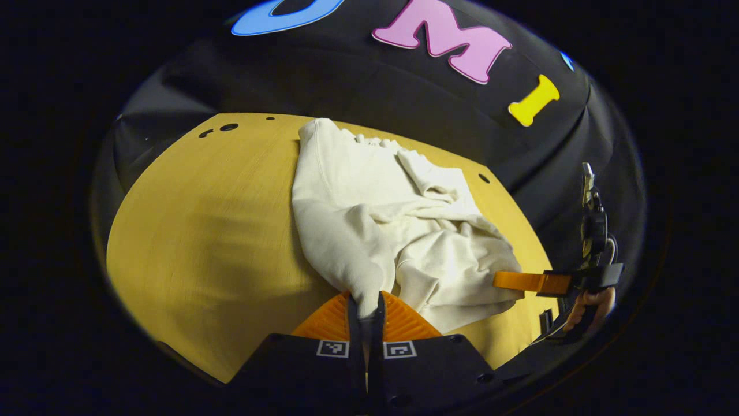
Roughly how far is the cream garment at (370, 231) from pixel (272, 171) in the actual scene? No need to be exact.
0.20 m

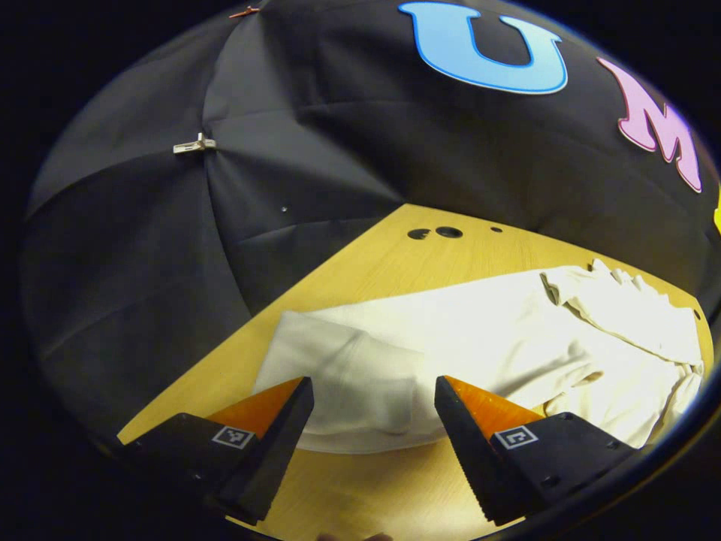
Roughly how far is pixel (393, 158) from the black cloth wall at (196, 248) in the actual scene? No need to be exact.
0.49 m

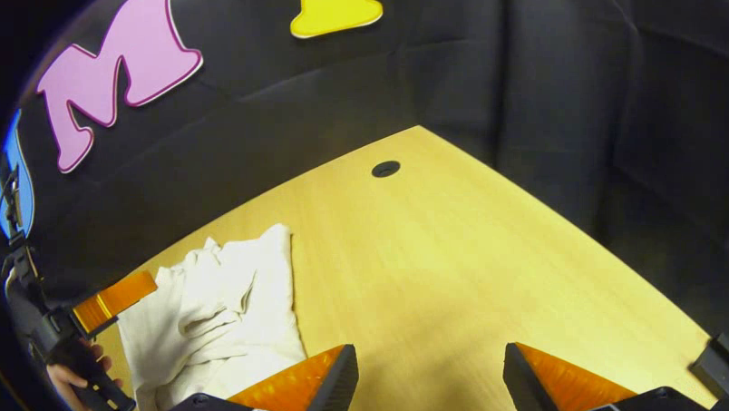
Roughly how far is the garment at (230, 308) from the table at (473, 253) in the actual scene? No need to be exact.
0.33 m

